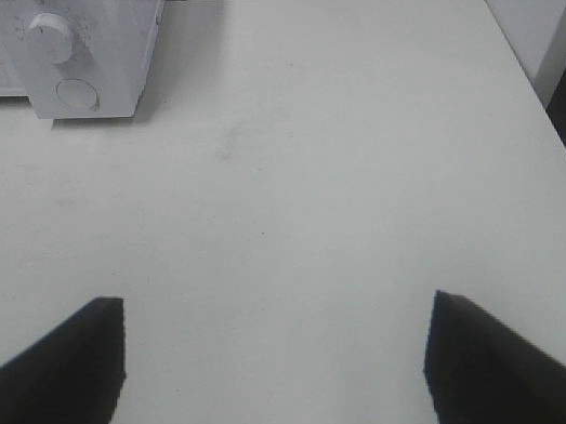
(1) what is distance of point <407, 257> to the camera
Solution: Depth: 0.425 meters.
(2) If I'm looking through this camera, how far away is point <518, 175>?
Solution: It's 0.481 meters away.
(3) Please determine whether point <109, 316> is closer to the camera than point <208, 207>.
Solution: yep
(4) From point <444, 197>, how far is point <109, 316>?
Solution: approx 0.399 meters
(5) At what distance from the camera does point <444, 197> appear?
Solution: Its depth is about 0.466 meters.
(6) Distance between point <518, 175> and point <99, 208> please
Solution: Roughly 0.368 meters in a straight line.
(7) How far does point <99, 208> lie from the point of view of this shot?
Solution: Around 0.463 meters.
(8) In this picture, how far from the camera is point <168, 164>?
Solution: Roughly 0.496 meters.
